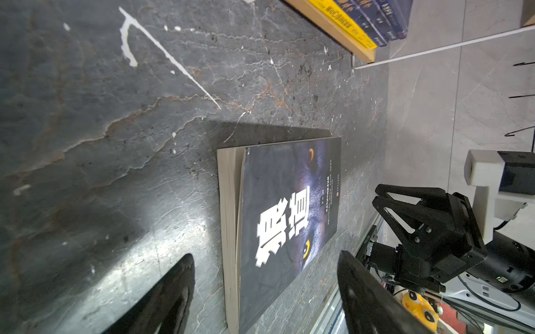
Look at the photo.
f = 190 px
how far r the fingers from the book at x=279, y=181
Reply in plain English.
I'd put it at 7.7 cm.
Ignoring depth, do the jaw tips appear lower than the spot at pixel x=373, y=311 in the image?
No.
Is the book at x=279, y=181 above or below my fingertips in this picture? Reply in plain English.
In the picture, the book at x=279, y=181 is above the fingertips.
